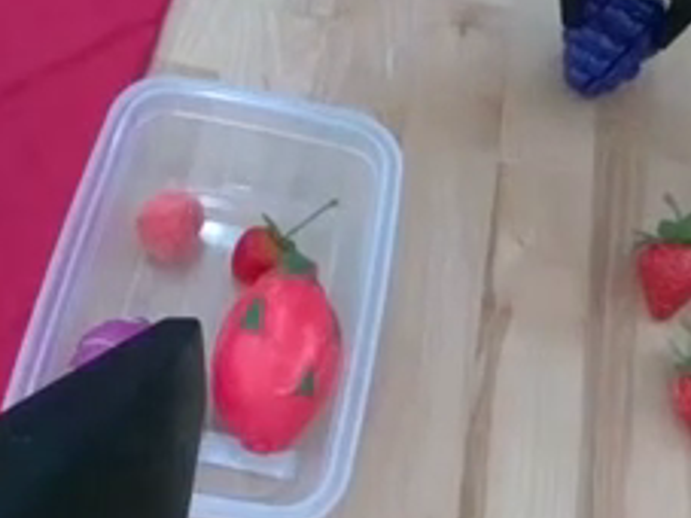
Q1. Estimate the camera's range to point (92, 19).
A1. I'd estimate 48.0 cm.

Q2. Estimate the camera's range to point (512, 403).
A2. I'd estimate 41.7 cm.

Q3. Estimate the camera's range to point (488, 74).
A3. I'd estimate 49.6 cm.

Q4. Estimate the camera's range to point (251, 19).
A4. I'd estimate 49.5 cm.

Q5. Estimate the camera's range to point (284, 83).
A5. I'd estimate 48.0 cm.

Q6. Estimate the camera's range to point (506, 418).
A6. I'd estimate 41.4 cm.

